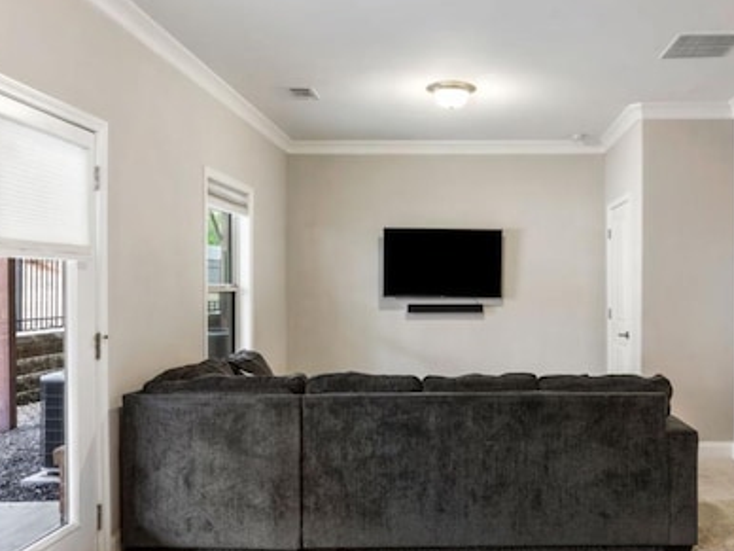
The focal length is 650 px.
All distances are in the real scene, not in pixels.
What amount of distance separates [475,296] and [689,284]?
209 cm

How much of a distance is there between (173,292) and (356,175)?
117 inches

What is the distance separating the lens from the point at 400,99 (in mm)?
4974

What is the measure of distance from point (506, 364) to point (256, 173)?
296 cm

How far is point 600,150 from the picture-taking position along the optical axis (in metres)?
6.27

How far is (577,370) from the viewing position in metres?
6.22

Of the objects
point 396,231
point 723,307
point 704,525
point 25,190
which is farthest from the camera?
point 396,231

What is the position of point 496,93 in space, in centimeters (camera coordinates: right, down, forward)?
(96, -133, 475)

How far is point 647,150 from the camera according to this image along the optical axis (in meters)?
4.96

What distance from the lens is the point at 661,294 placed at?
193 inches

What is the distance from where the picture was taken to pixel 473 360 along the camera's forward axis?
639 centimetres

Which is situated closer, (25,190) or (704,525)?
(25,190)

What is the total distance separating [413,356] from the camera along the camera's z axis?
254 inches

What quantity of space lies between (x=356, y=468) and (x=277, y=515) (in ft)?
1.48

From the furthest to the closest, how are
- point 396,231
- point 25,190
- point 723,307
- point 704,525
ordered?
point 396,231, point 723,307, point 704,525, point 25,190

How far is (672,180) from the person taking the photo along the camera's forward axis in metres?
4.89

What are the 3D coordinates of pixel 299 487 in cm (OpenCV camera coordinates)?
(-32, 103, 321)

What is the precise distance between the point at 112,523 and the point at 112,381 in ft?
2.29

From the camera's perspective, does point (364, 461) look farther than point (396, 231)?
No

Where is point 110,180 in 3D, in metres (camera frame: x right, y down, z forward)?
(-1.22, -0.45, 3.37)

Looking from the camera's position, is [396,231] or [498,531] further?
[396,231]

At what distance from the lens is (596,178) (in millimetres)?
6273

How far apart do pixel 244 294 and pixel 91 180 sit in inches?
93.1
